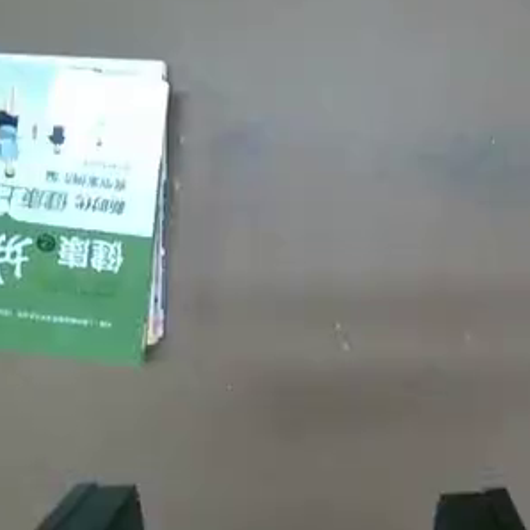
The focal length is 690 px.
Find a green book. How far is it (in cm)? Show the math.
Position in the image: (57, 153)
Edge pixels: (53, 353), (63, 57)
Apparent span = sqrt((63 - 53)^2 + (353 - 57)^2) = 296 px
Physical span ≈ 24.8 cm
Distance from the camera = focal length * physical span / apparent span = 690 * 24.8 / 296 = 57.8 cm
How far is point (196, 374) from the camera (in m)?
0.631
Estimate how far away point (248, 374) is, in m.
0.630
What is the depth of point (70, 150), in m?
0.559
